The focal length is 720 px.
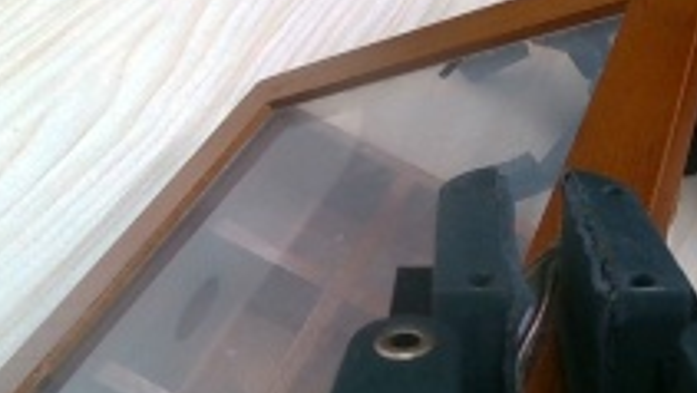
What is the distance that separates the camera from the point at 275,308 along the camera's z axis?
0.738 ft

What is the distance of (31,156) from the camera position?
34.3cm

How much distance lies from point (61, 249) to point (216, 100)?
0.105 meters

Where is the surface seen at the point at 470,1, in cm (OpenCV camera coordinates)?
(8.0, -12.7, 46.1)

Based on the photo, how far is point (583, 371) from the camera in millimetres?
84

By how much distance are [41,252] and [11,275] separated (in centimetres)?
1.4

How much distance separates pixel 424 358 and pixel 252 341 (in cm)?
15.7

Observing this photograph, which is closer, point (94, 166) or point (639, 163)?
point (639, 163)

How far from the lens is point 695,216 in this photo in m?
0.388

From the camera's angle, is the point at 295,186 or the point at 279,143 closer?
the point at 295,186

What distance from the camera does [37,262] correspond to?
0.315 metres

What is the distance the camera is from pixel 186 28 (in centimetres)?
40.4

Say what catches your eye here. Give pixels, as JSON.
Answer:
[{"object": "glass lid", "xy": [645, 87]}]

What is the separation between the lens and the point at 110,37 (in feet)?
1.286

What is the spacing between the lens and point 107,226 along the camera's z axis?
32.8 cm

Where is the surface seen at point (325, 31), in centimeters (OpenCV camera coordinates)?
(-1.2, -9.5, 42.1)

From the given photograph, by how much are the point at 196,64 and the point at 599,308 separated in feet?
1.118

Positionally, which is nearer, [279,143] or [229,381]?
[229,381]
